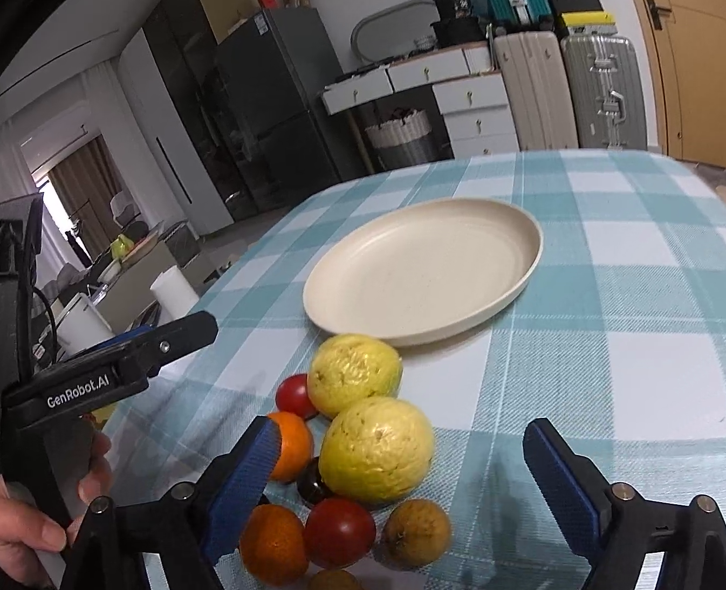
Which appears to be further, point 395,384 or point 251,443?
point 395,384

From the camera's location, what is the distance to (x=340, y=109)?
165.1 cm

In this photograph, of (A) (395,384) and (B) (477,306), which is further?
(B) (477,306)

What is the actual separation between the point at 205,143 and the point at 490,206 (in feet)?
9.167

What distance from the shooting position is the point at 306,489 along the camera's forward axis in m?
0.138

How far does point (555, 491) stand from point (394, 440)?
0.066 metres

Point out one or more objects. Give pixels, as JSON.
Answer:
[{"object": "plate", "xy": [516, 281]}]

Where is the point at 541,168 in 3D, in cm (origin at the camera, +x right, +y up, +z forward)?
(23.9, 18.4, 38.8)

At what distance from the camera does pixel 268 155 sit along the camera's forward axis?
2.079 meters

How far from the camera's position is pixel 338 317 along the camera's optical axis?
10.38 inches

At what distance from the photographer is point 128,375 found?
102 mm

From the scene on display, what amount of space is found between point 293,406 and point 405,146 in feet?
5.642

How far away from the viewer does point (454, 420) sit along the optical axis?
0.159 meters

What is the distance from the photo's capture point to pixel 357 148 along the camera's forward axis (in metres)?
1.997

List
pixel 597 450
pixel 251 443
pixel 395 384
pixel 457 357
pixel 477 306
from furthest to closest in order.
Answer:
pixel 477 306
pixel 457 357
pixel 395 384
pixel 597 450
pixel 251 443

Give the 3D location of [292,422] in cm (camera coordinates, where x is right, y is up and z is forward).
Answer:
(-4.0, -6.8, 16.9)

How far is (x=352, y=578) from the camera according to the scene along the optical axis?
0.098 metres

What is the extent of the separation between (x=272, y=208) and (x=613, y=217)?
8.475ft
